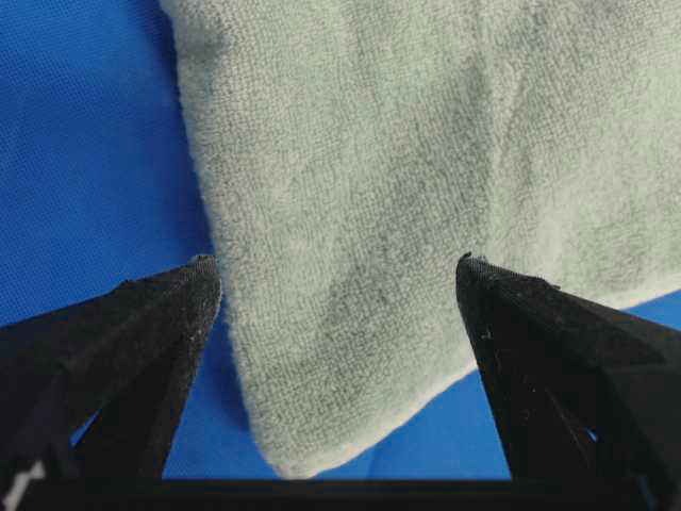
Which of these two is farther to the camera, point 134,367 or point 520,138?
point 520,138

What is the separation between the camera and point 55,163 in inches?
9.85

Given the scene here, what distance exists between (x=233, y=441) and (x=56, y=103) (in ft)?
0.484

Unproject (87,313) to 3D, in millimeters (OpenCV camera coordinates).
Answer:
(-41, 10, 114)

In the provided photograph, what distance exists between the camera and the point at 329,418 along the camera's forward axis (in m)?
0.258

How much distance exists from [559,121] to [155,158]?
0.165 meters

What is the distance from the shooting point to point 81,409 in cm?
9.1

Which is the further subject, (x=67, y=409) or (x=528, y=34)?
(x=528, y=34)

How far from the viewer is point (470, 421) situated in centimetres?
29.5

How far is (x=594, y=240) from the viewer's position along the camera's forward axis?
0.937 ft

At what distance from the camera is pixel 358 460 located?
0.287 metres

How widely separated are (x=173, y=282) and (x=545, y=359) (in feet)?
0.237

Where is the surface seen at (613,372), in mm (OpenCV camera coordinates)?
(39, 16, 92)

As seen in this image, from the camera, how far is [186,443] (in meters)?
0.270

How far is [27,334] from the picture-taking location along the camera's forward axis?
0.337ft

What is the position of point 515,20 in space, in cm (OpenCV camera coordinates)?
(7.6, -9.3, 27.3)

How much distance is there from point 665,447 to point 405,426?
21.2cm

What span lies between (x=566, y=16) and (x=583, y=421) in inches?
8.57

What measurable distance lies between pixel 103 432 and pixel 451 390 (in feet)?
0.630

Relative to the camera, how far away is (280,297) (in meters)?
0.257

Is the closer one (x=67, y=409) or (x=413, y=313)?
(x=67, y=409)
